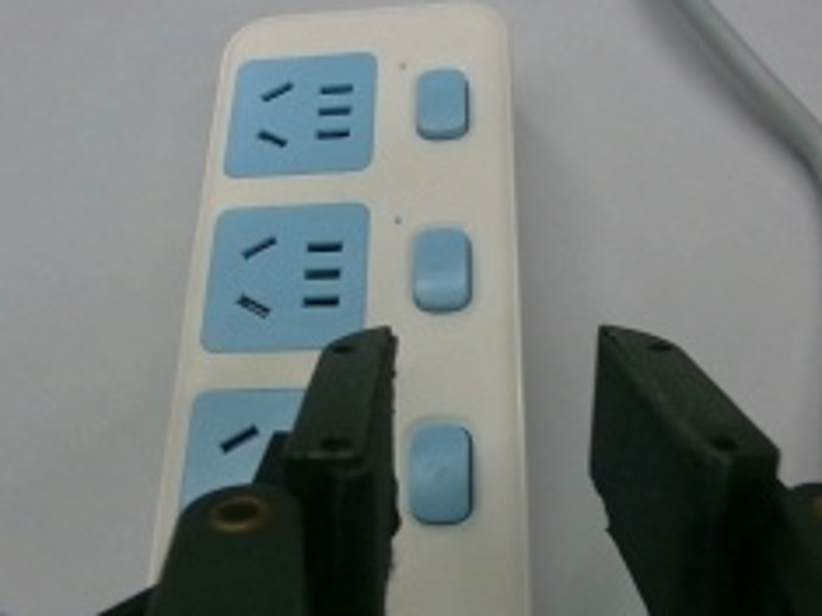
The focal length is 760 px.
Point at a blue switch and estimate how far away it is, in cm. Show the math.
Pixel: (442, 274)
Endpoints: (414, 271), (470, 271)
Size in pixels = 470 - 414 = 56 px
Actual size ~ 1.1 cm
Depth = focal length * actual size / size in pixels = 760 * 1.1 / 56 = 14.9 cm
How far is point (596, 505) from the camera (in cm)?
16.4
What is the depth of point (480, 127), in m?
0.17
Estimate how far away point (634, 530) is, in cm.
8.7
